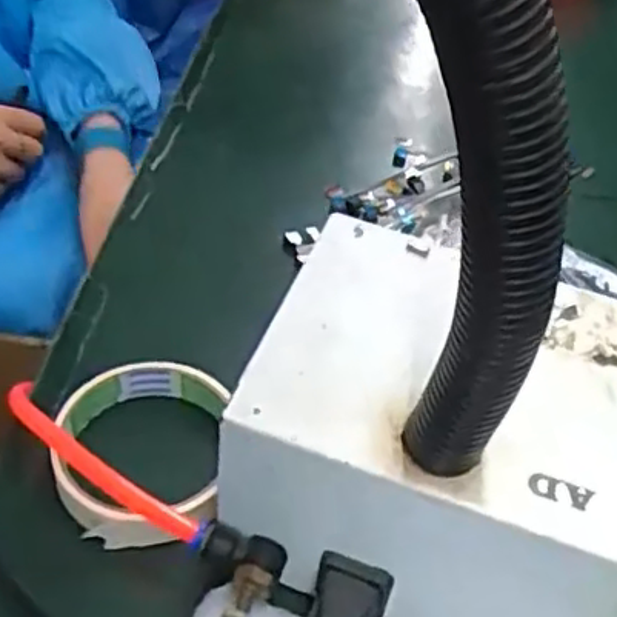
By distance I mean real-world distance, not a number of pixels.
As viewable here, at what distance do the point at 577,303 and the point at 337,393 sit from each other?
113 mm

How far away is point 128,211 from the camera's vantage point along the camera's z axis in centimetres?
52.8

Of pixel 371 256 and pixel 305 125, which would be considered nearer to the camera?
pixel 371 256

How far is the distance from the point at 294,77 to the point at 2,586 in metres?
0.399

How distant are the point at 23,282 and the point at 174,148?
203 millimetres

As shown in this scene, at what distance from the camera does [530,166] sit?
205 millimetres

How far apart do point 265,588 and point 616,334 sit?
0.173 m

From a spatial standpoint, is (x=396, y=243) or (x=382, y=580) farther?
(x=396, y=243)

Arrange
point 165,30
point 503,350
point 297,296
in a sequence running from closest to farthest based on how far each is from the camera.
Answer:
point 503,350
point 297,296
point 165,30

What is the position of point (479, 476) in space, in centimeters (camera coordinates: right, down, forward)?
(6.0, 5.8, 30.6)

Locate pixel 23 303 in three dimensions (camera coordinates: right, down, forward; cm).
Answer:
(-22.4, -0.5, 69.4)

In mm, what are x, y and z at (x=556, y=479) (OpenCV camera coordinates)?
(86, 59, 306)

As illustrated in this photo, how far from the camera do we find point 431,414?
0.285 meters

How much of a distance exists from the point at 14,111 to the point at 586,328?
479 millimetres

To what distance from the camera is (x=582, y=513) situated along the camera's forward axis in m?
0.299

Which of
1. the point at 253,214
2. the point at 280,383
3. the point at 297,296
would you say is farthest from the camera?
the point at 253,214

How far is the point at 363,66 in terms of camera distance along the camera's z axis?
632 millimetres

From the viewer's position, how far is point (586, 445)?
316 mm

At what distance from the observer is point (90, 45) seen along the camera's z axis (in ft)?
2.337

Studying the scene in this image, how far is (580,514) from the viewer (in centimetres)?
29.9

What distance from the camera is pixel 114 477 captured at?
1.228 ft

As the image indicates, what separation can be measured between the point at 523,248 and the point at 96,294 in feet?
1.053
